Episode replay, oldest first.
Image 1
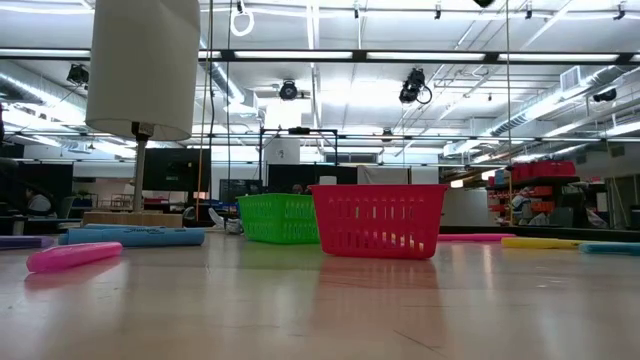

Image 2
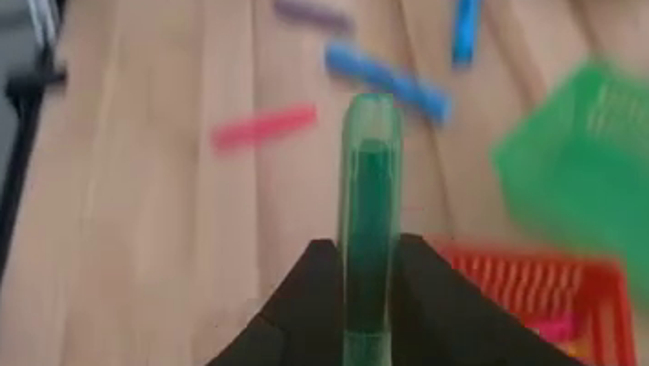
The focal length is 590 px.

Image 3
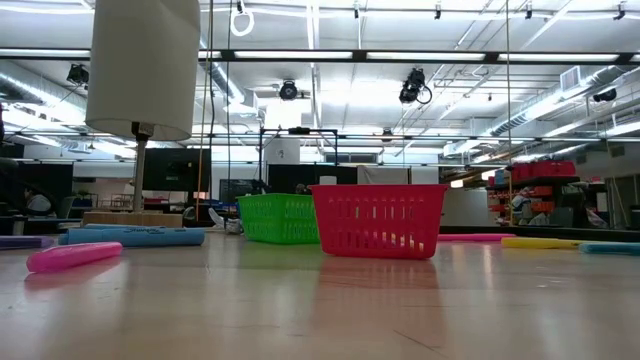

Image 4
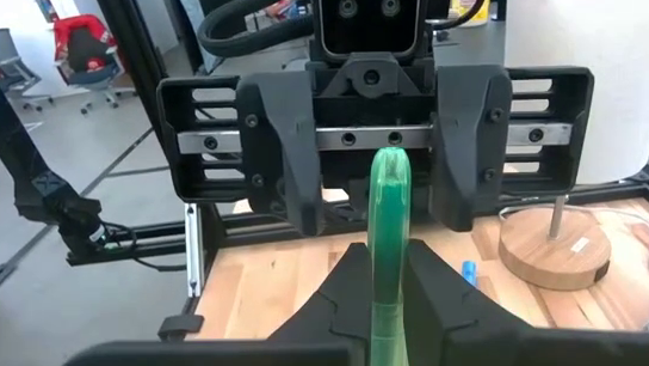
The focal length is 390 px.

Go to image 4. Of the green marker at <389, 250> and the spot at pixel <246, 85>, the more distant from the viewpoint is the spot at pixel <246, 85>.
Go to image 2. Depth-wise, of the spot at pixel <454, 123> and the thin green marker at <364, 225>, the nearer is the thin green marker at <364, 225>.
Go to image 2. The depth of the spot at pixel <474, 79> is 47.7 centimeters.
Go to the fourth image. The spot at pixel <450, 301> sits 6.9 centimeters from the camera.
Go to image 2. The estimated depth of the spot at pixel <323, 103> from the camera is 48.4 centimeters.
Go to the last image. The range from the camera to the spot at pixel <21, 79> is 458.2 centimeters.
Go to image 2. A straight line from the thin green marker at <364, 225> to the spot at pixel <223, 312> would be 32.0 centimeters long.
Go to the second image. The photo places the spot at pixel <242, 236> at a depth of 42.6 centimeters.
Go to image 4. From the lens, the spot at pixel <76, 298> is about 191.2 centimeters away.
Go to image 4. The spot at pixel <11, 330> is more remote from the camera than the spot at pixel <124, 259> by 107.5 centimeters.
